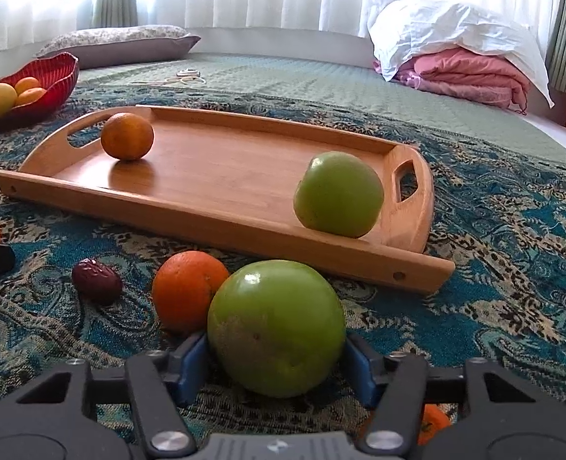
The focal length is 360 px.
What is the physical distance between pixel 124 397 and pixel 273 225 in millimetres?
147

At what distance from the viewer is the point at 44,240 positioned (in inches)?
8.70

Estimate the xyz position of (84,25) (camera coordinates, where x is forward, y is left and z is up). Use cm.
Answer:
(141.9, 97.2, 102.7)

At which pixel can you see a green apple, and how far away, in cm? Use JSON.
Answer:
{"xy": [275, 327], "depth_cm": 10.8}

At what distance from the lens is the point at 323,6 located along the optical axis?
4.752 feet

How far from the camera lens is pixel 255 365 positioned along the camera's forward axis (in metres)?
0.109

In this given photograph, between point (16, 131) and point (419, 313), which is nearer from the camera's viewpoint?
point (419, 313)

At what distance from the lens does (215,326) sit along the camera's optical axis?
0.117 m

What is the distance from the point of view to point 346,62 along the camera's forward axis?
1.586 m

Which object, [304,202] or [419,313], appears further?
[304,202]

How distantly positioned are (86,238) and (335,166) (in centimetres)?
17.4

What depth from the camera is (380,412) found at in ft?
0.214

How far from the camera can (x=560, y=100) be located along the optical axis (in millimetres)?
1248

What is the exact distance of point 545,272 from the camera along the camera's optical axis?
9.59 inches

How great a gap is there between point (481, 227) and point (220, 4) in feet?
5.616

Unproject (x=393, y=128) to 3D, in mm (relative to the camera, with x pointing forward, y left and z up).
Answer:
(554, -176, 163)

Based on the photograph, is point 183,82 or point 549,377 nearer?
point 549,377

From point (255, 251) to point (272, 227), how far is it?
20 millimetres
